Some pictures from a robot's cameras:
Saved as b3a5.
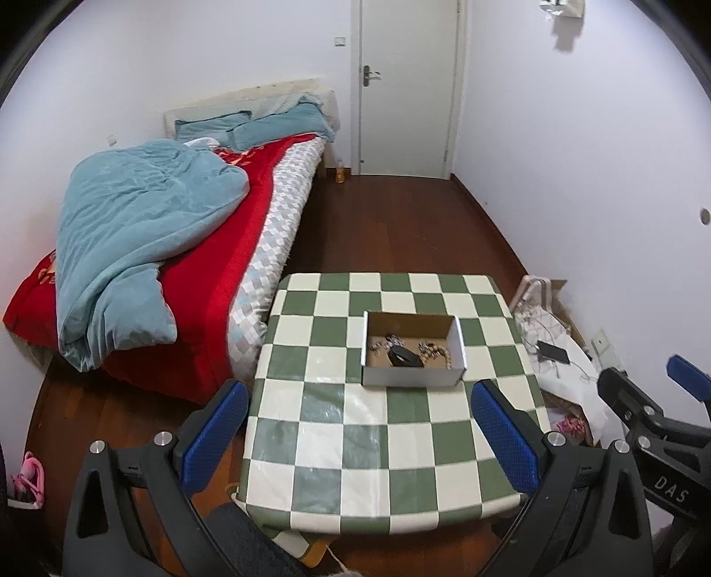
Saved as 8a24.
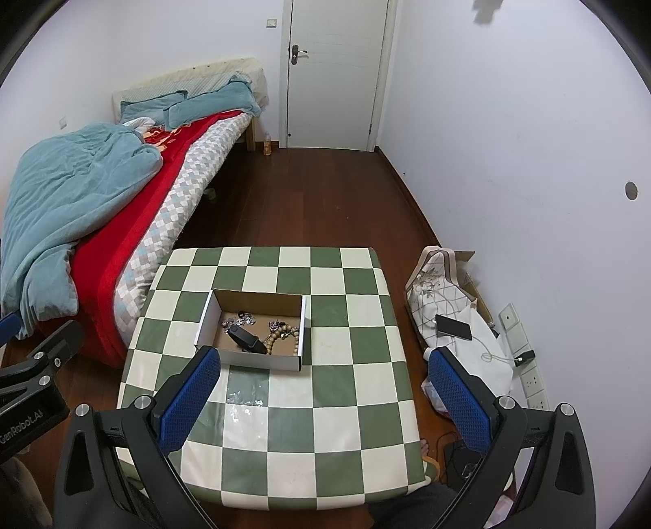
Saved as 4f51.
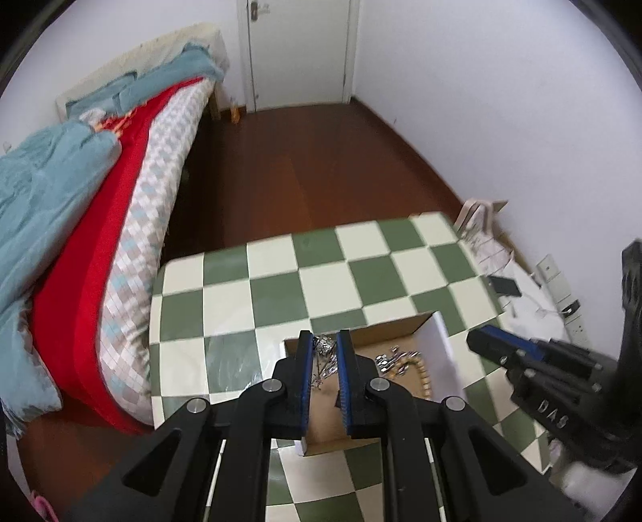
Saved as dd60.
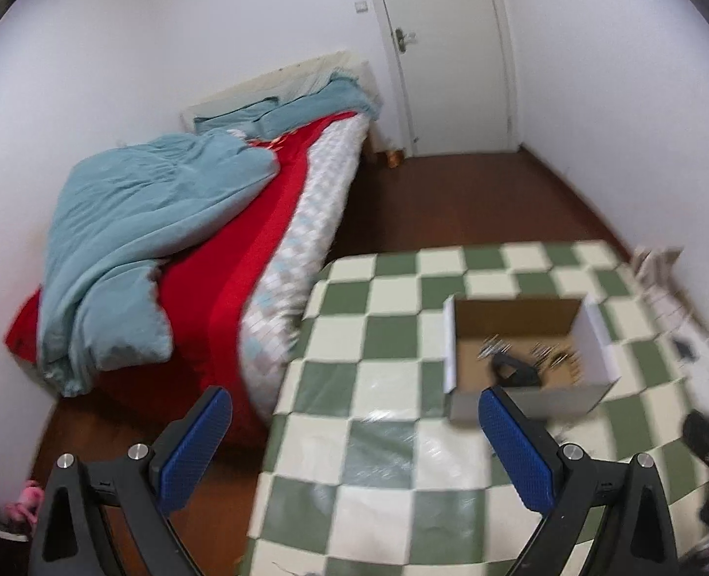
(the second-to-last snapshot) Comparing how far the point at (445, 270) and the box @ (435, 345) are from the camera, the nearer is the box @ (435, 345).
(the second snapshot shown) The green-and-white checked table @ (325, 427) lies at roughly 36.3cm from the camera.
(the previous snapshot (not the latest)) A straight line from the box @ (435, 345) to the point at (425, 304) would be 9.6cm long.
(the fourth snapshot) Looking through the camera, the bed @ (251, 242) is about 59.0cm away.
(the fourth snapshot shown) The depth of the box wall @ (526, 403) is 24.1cm.
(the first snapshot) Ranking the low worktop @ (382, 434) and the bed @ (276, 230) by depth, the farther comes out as the bed.
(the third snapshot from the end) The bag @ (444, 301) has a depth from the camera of 86.8cm.
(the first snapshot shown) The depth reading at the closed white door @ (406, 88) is 172.7cm.
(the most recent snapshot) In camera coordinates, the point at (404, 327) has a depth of 40.5cm.
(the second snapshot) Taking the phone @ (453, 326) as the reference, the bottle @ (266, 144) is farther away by 125.4cm.
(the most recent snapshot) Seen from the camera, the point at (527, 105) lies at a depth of 161.4cm.
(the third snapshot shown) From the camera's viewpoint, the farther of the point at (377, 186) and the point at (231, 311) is the point at (377, 186).
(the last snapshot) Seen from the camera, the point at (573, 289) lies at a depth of 38.0cm.
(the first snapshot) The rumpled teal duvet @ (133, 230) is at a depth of 53.1cm.
